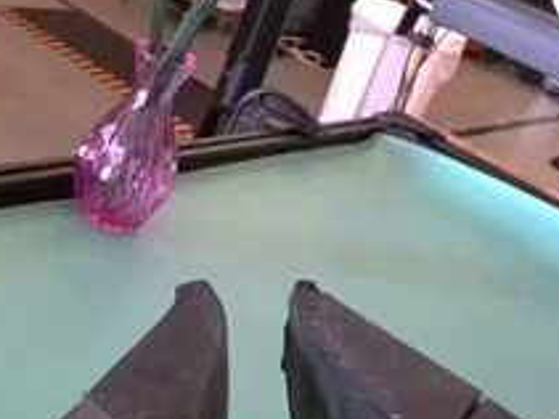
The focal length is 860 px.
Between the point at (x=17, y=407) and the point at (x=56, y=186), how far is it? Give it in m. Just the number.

0.192

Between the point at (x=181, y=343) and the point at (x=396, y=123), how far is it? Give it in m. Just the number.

0.813

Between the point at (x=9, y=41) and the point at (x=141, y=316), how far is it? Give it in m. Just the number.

3.066

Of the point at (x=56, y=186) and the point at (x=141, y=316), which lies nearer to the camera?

point at (x=141, y=316)

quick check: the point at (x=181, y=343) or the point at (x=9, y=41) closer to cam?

point at (x=181, y=343)

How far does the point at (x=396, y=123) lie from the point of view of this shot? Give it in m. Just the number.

0.885

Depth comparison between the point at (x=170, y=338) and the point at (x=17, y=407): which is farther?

point at (x=17, y=407)

